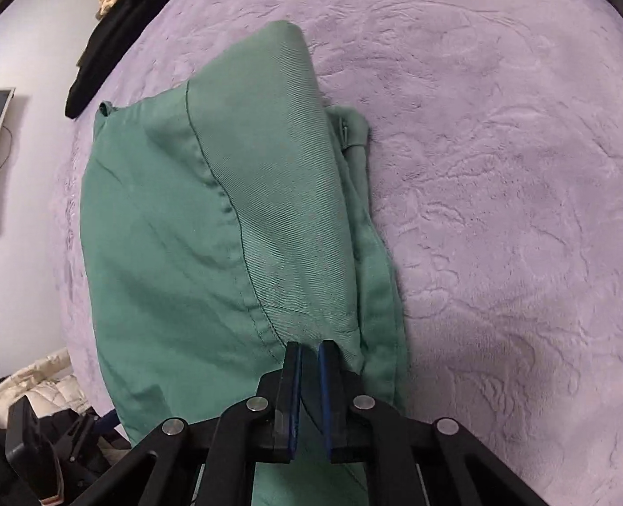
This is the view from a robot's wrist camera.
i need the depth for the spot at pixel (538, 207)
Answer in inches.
3.3 inches

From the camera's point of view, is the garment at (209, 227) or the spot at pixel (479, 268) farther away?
the garment at (209, 227)

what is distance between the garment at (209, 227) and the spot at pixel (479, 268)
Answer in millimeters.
121 millimeters

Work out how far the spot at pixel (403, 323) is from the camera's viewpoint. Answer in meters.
0.112 meters

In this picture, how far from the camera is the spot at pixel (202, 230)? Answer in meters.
0.123 meters

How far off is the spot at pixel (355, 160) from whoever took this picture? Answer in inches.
4.6 inches

